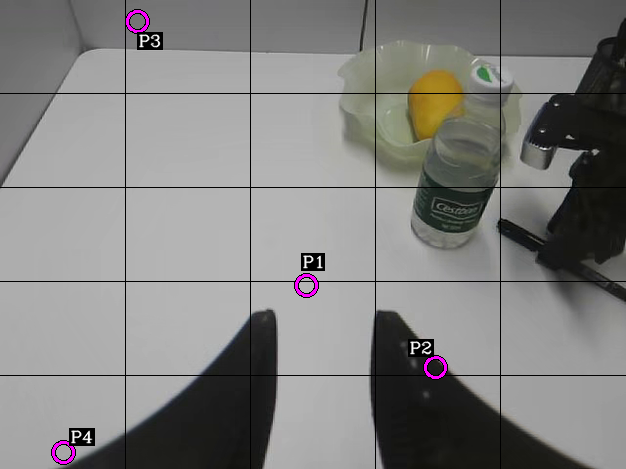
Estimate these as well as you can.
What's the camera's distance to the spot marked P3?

25.7 in

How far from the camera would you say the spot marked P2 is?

3.5 in

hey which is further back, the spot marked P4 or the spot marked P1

the spot marked P1

